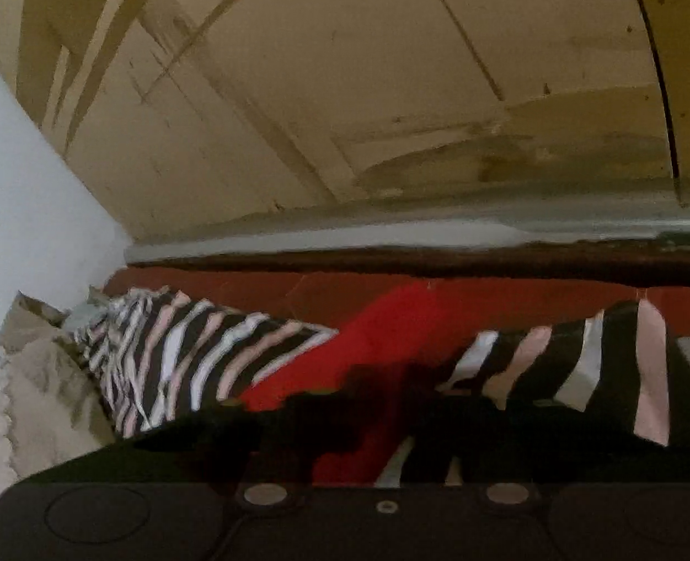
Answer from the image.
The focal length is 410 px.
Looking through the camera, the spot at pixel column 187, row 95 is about 441 mm away.
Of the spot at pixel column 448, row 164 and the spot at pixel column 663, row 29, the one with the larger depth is the spot at pixel column 448, row 164.
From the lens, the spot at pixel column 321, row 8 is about 269 mm away.
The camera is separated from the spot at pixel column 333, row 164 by 415 mm.
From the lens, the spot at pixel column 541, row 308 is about 230 mm away.
